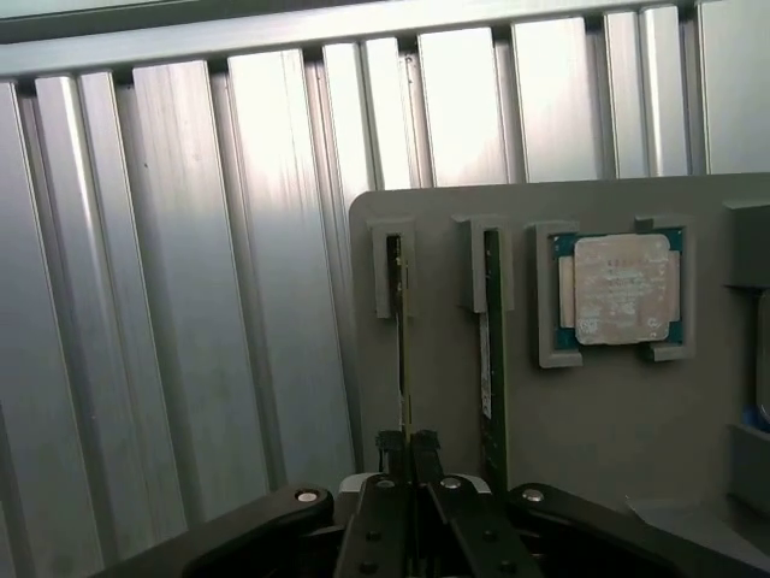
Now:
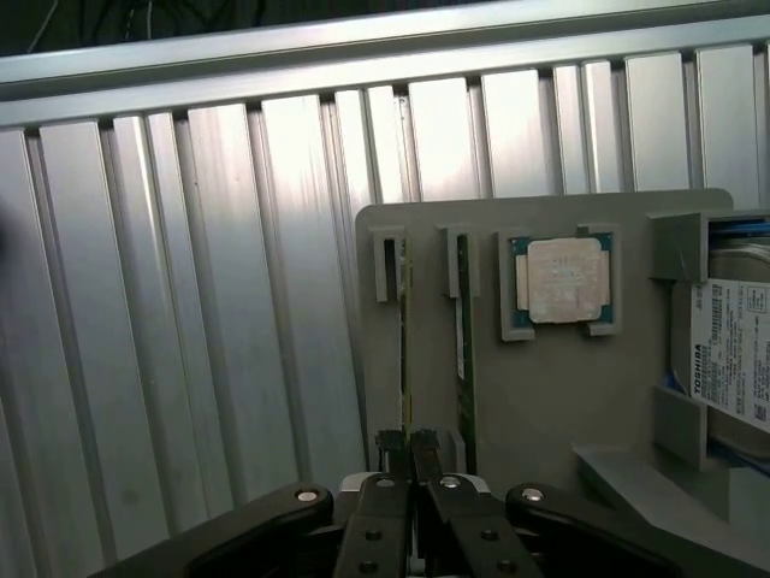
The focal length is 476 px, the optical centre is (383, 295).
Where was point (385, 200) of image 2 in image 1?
[388, 185]
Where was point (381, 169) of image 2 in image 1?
[383, 145]
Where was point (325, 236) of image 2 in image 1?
[310, 231]
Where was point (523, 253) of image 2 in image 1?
[569, 254]
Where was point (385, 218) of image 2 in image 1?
[388, 208]
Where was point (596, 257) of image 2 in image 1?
[663, 259]
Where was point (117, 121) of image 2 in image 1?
[40, 82]
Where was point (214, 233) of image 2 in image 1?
[168, 227]
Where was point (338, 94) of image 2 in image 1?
[327, 48]
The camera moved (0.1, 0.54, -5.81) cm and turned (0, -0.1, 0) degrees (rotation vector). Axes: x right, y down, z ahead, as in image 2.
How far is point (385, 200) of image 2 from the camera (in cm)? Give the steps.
Same point in image 1: (388, 185)
Lens distortion: small
Corrected for the turn = (388, 185) rotated by (0, 0.1, 0) degrees = (389, 185)
Shift in y = 185 - 200 = -15 px
Pixels from centre = 185 - 295 = -110 px
Depth = (focal length × move down - pixels from centre × move ahead) / shift = (476 × 0.54 - (-110) × (-5.81)) / (-15) = (257.04 - 639.1) / (-15) = -382.06 / (-15) = 25.5 cm
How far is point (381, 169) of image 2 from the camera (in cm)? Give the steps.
Same point in image 1: (383, 145)
Lens distortion: small
Corrected for the turn = (383, 145) rotated by (0, 0.1, 0) degrees = (384, 145)
Shift in y = 145 - 169 = -24 px
Pixels from centre = 145 - 295 = -150 px
Depth = (focal length × move down - pixels from centre × move ahead) / shift = (476 × 0.54 - (-150) × (-5.81)) / (-24) = (257.04 - 871.5) / (-24) = -614.46 / (-24) = 25.6 cm
